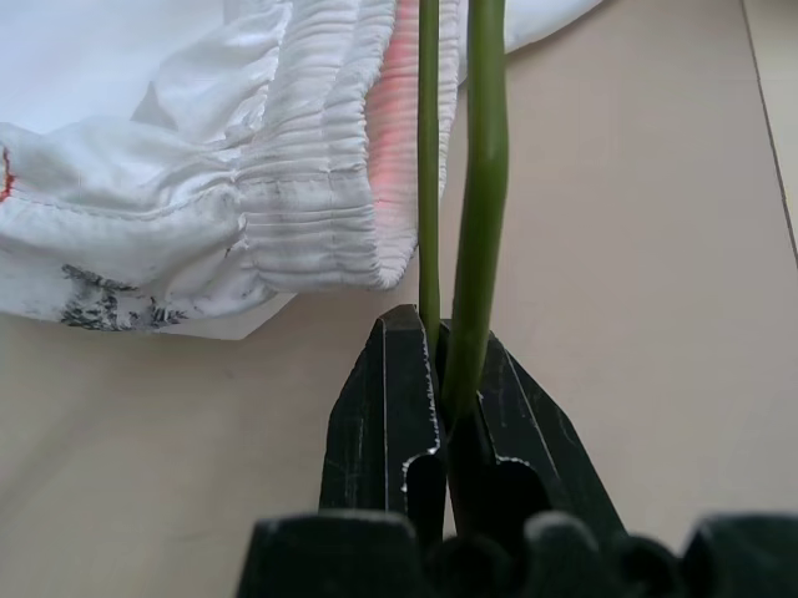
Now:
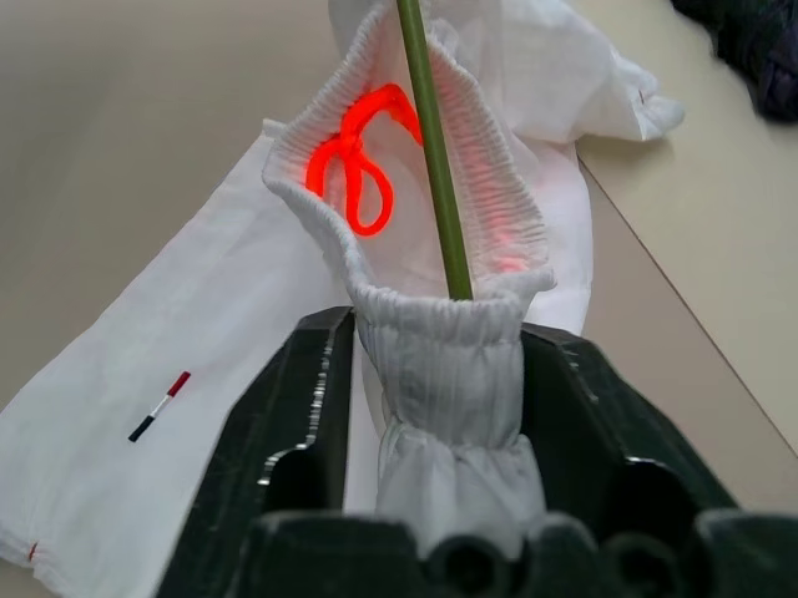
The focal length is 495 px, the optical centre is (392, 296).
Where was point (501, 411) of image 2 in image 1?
moved
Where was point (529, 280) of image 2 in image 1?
moved
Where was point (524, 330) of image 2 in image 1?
on the gripper
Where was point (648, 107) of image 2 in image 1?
out of view
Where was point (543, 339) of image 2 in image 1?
on the gripper
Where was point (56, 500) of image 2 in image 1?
out of view
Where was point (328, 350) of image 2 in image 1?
on the gripper
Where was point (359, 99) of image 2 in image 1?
moved
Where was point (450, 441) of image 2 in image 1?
moved
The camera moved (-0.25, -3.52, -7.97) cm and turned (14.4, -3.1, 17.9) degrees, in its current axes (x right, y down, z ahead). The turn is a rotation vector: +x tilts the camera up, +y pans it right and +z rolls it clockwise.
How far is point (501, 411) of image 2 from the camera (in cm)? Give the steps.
Match in image 1: it moved, so can't triangulate
Depth by eye ≈ 7.6 cm
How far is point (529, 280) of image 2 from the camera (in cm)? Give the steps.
Match in image 1: it moved, so can't triangulate
Depth by eye ≈ 9.4 cm
